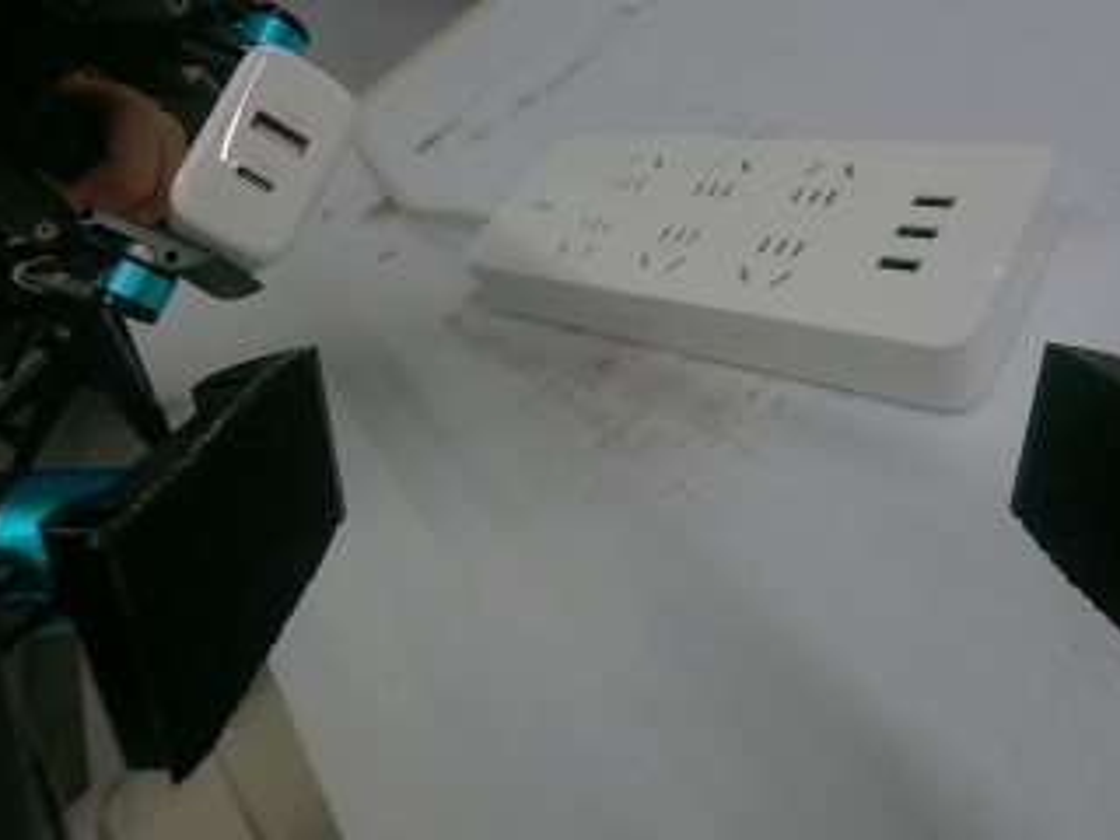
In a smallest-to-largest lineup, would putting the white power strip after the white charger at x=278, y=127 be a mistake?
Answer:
no
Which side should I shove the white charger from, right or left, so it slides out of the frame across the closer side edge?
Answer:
right
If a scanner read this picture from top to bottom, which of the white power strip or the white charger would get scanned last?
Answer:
the white power strip
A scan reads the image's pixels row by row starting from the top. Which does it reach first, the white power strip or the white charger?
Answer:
the white charger
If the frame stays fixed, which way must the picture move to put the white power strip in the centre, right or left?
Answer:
left
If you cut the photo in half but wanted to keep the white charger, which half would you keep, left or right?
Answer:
left
